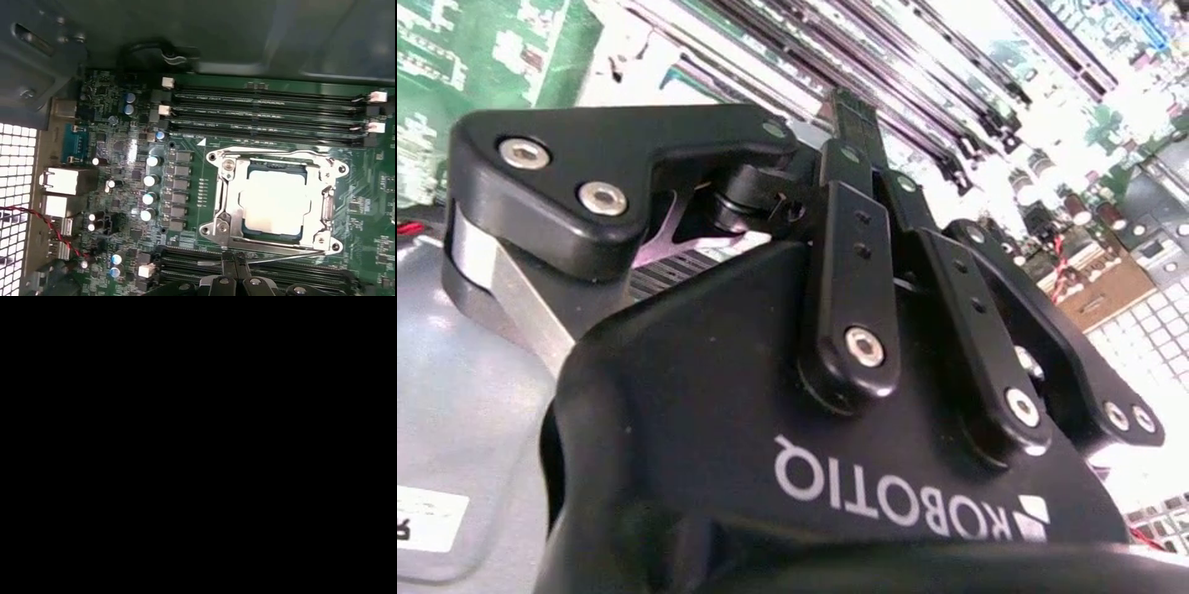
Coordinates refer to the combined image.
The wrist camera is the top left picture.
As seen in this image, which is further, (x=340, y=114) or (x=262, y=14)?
(x=340, y=114)

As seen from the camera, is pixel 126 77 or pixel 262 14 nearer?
pixel 262 14

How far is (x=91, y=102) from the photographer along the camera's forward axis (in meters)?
0.200

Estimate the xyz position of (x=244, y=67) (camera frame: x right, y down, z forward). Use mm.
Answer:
(33, -60, 175)

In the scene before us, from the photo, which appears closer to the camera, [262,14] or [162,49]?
[262,14]

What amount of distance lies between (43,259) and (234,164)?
160 millimetres

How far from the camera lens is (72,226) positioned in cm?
18.6

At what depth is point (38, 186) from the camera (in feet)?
0.565

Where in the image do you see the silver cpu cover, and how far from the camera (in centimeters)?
(224, 203), 18.1 centimeters

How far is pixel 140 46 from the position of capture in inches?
6.15

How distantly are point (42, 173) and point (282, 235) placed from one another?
0.583ft

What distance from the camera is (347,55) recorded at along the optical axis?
0.142 metres

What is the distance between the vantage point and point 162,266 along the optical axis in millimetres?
182

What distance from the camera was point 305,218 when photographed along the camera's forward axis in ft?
0.562

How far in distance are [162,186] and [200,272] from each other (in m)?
0.070

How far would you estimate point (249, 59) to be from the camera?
0.162 metres

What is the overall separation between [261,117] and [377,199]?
10.1 cm

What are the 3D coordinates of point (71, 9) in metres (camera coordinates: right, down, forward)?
(-0.064, -0.071, 0.122)
